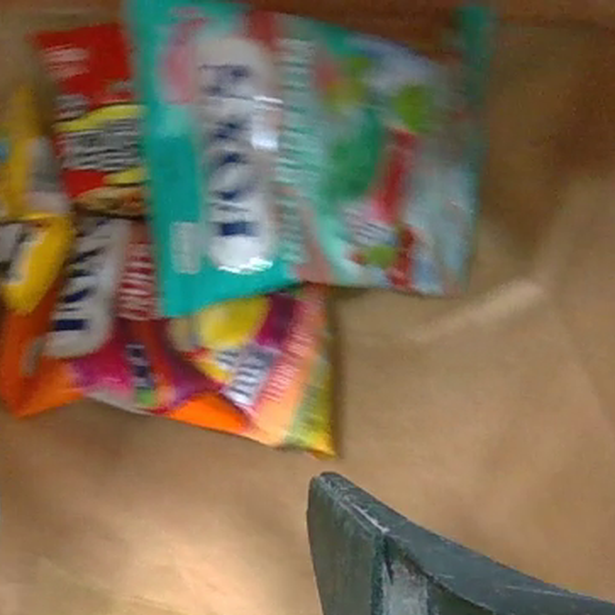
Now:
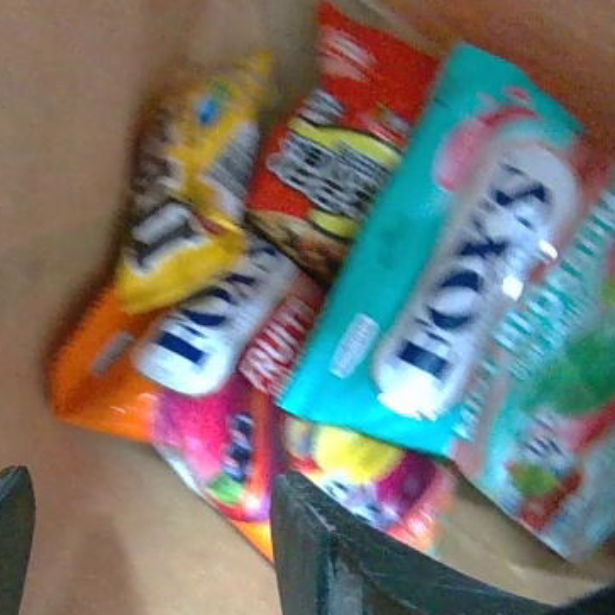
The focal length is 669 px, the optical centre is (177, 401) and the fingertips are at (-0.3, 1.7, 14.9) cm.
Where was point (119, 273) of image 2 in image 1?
[2, 294]
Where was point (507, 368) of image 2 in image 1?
[301, 196]
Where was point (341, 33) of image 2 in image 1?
[53, 48]
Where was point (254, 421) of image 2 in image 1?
[143, 343]
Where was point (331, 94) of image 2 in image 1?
[70, 93]
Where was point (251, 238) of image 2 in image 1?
[83, 219]
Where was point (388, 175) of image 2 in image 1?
[141, 122]
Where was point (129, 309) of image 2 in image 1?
[17, 310]
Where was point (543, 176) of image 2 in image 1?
[232, 58]
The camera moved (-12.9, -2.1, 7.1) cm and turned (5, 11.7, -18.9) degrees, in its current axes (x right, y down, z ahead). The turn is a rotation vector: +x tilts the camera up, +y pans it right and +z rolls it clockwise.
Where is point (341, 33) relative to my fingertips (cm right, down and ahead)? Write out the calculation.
Same point in image 1: (53, 48)
Lens distortion: small
Without the rotation = (53, 48) rotated by (-5, -11.7, 18.9) degrees = (31, 63)
Parallax in x = 31 − 341 = -310 px
Pixels from centre = 31 − 177 = -146 px
Depth = (focal length × move right − pixels from centre × move ahead) / parallax = (669 × (-12.9) − (-146) × 7.1) / (-310) = (-8630.1 − (-1036.6)) / (-310) = -7593.5 / (-310) = 24.5 cm
Right of the camera ≈ 6.1 cm
Down from the camera ≈ -13.7 cm
From the fingertips = (right, down, depth) − fingertips = (6.1, -13.7, 24.5) − (-0.3, 1.7, 14.9) = (6.4, -15.4, 9.6) cm
Would closing now pinch that exact spot? no
